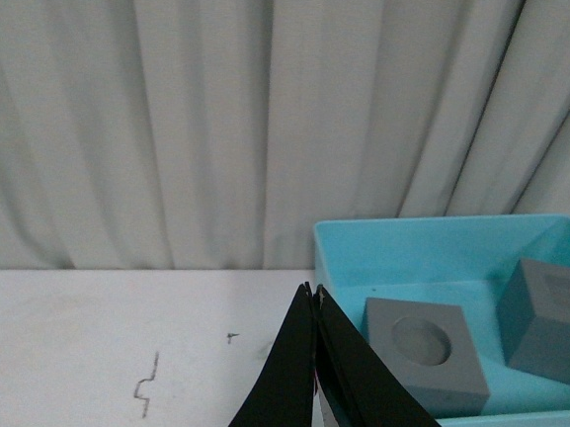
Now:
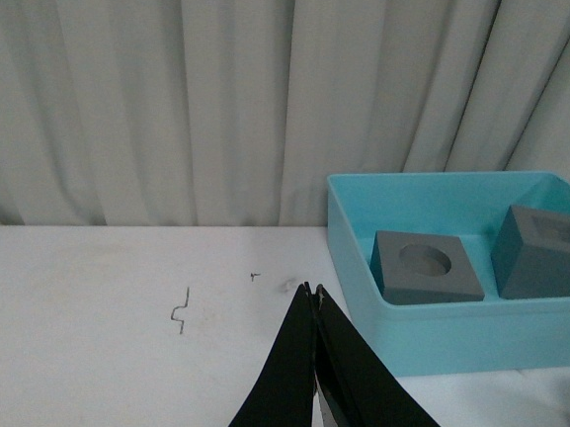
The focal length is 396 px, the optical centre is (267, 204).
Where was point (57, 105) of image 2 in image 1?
[6, 148]
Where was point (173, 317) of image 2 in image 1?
[137, 395]
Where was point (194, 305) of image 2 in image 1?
[161, 378]
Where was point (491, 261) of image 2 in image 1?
[497, 316]
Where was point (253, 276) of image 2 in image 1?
[230, 337]
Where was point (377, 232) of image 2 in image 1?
[368, 299]
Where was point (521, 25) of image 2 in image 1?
[537, 59]
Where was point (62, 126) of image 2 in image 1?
[14, 170]
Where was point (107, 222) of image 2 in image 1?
[74, 265]
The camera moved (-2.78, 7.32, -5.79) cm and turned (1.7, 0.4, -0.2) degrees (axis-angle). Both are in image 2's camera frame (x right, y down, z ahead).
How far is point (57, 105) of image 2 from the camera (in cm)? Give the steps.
In image 1: (6, 148)
Lens distortion: small
Corrected for the turn = (6, 148) rotated by (-1.7, -0.4, 0.2) degrees = (3, 159)
Shift in x = 3 - 57 = -54 px
Pixels from centre = 3 - 267 = -264 px
Depth = (focal length × move right - pixels from centre × move ahead) / shift = (396 × (-2.78) - (-264) × (-5.79)) / (-54) = (-1100.88 - 1528.56) / (-54) = -2629.44 / (-54) = 48.7 cm
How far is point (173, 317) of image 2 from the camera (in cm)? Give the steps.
In image 1: (137, 395)
Lens distortion: small
Corrected for the turn = (137, 395) rotated by (-1.7, -0.4, 0.2) degrees = (131, 410)
Shift in y = 410 - 317 = 93 px
Pixels from centre = 410 - 204 = 206 px
Depth = (focal length × move down - pixels from centre × move ahead) / shift = (396 × 7.32 - 206 × (-5.79)) / 93 = (2898.72 - (-1192.74)) / 93 = 4091.46 / 93 = 44.0 cm
